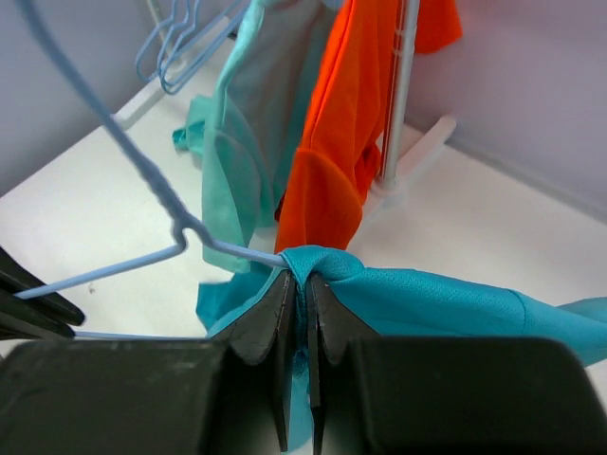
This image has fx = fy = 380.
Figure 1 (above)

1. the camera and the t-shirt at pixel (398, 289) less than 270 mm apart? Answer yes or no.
Yes.
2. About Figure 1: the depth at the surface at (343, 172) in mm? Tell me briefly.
It's 357 mm away.
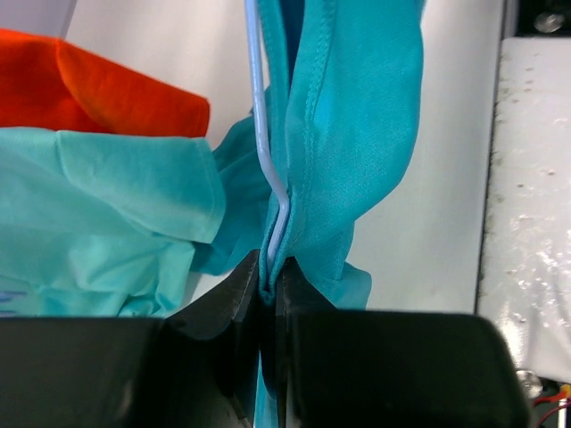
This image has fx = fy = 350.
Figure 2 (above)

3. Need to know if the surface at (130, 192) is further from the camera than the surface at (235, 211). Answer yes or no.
No.
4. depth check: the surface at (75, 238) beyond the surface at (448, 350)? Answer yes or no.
Yes.
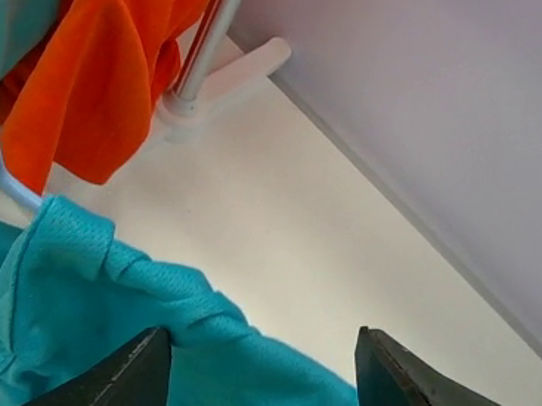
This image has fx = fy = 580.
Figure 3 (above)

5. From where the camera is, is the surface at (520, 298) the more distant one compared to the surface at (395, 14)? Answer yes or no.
Yes.
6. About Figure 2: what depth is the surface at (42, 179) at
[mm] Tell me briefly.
Somewhere near 256 mm.
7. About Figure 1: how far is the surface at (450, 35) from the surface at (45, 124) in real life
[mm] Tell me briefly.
Around 708 mm.
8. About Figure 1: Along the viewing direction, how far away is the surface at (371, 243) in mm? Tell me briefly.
The depth is 562 mm.
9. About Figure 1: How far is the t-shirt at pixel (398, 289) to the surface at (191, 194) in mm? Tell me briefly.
About 538 mm apart.
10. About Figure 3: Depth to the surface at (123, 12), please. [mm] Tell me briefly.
Around 304 mm.
